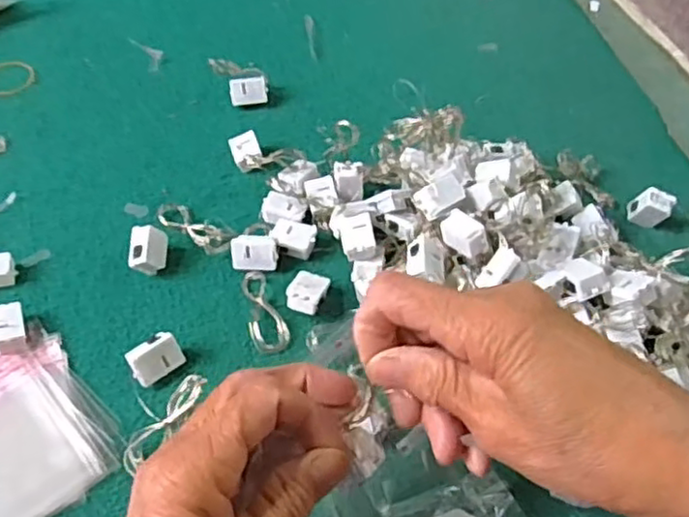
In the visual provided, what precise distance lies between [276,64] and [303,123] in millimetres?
79

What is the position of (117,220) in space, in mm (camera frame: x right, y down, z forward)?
(-150, -25, 447)

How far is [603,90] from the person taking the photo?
54.9 cm

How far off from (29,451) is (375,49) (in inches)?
15.89

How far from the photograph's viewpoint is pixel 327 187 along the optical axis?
1.470 ft

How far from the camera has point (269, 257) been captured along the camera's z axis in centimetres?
41.5

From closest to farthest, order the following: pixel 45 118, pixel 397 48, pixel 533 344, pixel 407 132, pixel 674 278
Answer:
pixel 533 344 < pixel 674 278 < pixel 407 132 < pixel 45 118 < pixel 397 48

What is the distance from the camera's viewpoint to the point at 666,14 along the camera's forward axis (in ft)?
5.358

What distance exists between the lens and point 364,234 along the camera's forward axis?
401mm

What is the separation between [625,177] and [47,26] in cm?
49.4

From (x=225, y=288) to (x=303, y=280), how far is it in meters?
0.051

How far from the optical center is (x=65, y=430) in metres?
0.350

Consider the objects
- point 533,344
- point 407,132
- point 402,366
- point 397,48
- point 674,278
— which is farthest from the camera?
point 397,48

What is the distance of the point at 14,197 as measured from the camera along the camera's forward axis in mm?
462

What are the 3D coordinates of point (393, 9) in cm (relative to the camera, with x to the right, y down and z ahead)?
(4.4, -22.5, 61.4)

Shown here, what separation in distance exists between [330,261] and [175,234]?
102 millimetres

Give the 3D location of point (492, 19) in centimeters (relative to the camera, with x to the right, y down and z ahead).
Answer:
(13.2, -21.3, 60.8)

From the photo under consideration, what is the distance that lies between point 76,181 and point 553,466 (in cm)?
37.6

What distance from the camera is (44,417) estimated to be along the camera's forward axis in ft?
1.165

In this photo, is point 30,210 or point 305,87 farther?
point 305,87

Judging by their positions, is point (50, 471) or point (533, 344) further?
point (50, 471)

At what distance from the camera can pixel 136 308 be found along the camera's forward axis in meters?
0.405

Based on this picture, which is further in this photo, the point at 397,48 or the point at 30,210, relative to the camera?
the point at 397,48
